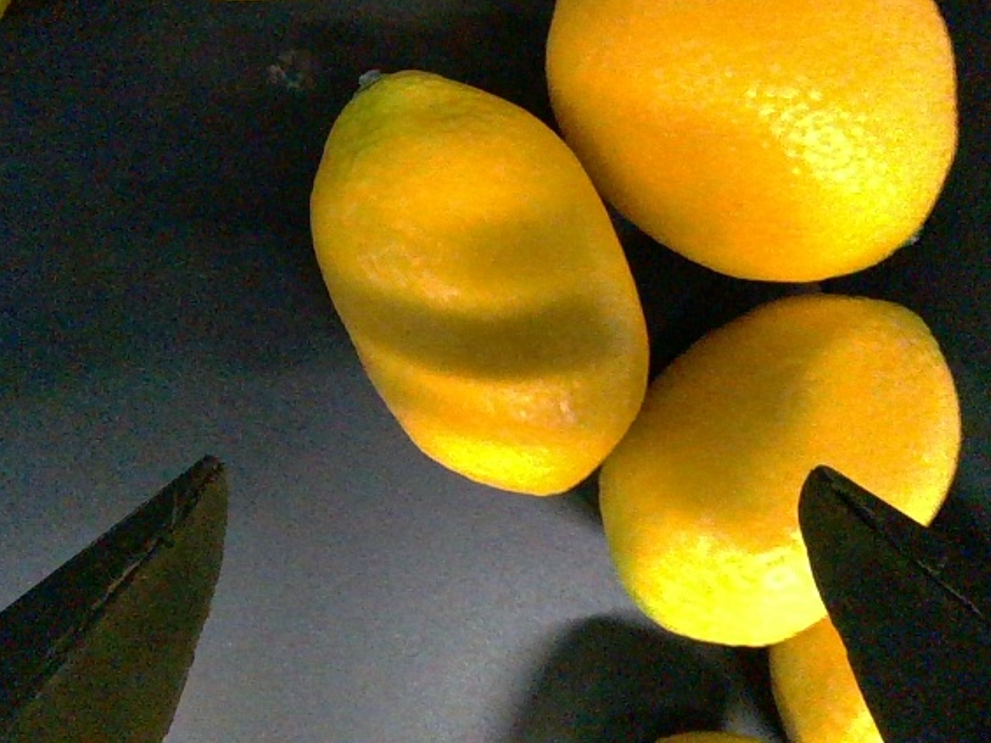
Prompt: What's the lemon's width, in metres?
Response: Probably around 0.052 metres.

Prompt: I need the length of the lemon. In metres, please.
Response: 0.082 metres or so.

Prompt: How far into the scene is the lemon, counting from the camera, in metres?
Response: It's about 0.113 metres away.

